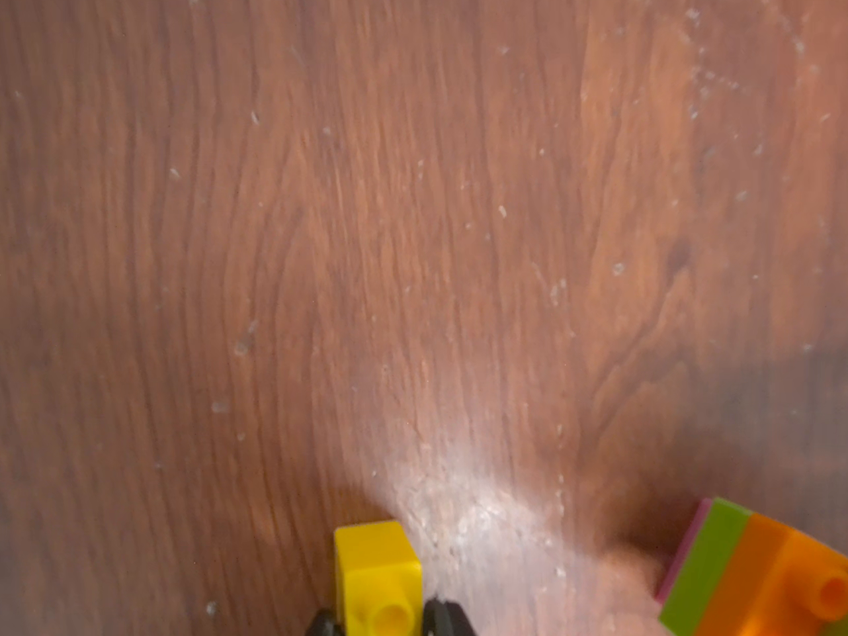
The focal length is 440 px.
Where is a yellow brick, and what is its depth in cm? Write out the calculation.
Location: (381, 591)
Edges: (342, 626), (422, 624)
Apparent span = √((422 - 342)² + (626 - 624)²) = 80 px
True span ≈ 1.5 cm
Distance = focal length · true span / apparent span = 440 · 1.5 / 80 = 8.2 cm
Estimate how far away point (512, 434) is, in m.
0.11
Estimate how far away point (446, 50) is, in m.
0.10
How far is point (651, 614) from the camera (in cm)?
12.7
